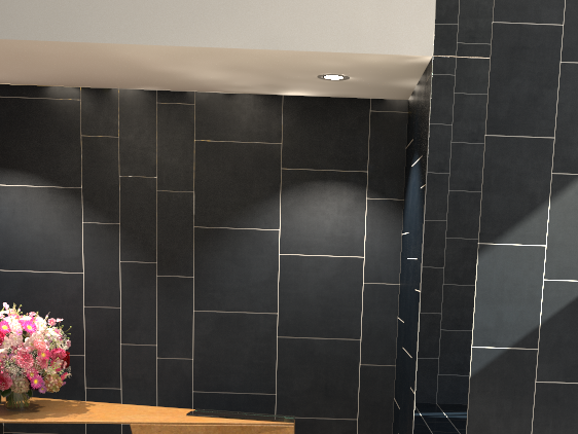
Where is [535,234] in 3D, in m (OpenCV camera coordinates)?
(1.32, 0.09, 4.81)

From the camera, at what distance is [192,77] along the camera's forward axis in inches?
226

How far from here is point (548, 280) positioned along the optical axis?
480 cm

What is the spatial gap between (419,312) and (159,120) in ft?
7.77

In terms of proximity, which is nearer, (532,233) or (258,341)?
(532,233)

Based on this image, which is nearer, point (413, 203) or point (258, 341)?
point (413, 203)

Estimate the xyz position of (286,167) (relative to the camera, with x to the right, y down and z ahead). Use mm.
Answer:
(-14, -317, 6172)

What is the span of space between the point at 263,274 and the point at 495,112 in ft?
6.65

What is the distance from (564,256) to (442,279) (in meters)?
0.66

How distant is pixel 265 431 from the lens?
532 centimetres

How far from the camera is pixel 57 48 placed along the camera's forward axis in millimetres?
5121

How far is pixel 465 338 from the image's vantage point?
480 cm

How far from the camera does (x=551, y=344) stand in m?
4.78

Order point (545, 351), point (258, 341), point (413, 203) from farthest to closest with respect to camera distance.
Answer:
point (258, 341)
point (413, 203)
point (545, 351)

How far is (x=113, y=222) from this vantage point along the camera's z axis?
620cm

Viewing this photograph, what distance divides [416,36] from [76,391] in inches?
129

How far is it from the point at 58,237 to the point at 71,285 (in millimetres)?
331

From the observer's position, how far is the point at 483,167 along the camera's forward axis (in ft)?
15.9

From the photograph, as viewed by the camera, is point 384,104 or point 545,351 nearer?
point 545,351

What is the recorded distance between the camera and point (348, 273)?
6.13 meters

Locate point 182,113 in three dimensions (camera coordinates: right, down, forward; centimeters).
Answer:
(-70, -65, 621)

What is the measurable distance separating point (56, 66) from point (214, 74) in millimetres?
919

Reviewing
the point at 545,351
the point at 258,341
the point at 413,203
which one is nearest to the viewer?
the point at 545,351
